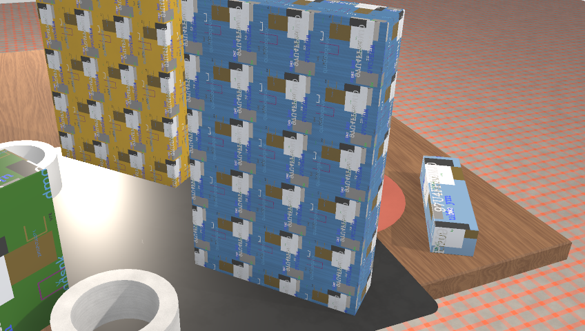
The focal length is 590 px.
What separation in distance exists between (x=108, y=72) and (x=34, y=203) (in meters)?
0.293

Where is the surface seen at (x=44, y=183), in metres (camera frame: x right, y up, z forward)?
(-0.215, -0.015, 0.514)

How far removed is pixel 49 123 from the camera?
0.966 m

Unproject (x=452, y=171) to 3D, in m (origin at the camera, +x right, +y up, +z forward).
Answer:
(0.214, -0.008, 0.792)

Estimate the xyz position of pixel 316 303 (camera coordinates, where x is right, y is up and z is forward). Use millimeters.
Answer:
(24, -141, 608)

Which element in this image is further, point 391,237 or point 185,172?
point 185,172

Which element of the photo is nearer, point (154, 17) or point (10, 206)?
point (10, 206)

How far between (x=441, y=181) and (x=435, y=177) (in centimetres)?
1.2

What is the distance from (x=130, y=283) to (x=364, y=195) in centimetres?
23.5

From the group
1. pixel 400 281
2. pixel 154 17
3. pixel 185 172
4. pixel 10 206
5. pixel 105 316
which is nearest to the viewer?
pixel 10 206

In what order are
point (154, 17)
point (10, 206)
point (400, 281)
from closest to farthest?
point (10, 206)
point (400, 281)
point (154, 17)

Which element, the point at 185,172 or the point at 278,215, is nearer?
the point at 278,215

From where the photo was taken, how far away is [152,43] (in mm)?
712

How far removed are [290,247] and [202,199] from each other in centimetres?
10.5

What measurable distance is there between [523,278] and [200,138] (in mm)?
1545

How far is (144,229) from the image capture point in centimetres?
71.3

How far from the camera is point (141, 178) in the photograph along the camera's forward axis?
0.819m

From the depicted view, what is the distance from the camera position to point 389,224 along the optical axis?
0.716 metres

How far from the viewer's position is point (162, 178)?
0.803 m

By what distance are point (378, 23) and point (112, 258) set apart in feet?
1.312

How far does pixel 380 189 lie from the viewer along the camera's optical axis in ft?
1.871

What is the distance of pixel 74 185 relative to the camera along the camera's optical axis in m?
0.797

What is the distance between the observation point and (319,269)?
0.587 meters
